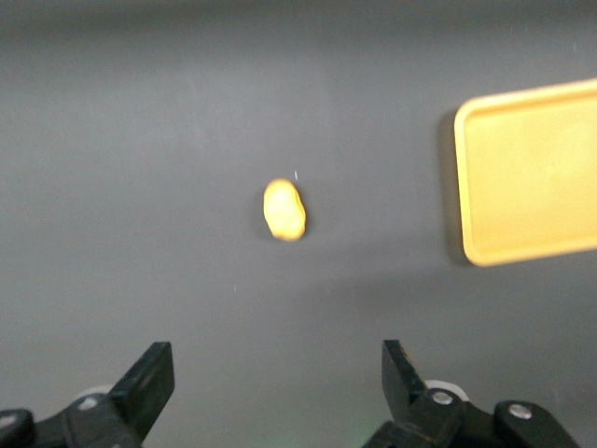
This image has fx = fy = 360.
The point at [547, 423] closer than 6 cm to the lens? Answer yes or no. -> no
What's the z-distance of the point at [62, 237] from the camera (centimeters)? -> 60.7 cm
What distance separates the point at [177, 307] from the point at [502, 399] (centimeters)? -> 62.2 cm
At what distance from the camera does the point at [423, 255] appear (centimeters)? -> 62.2 cm
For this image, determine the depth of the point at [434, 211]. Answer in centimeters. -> 60.9 cm
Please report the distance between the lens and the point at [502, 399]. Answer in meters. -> 0.672 m
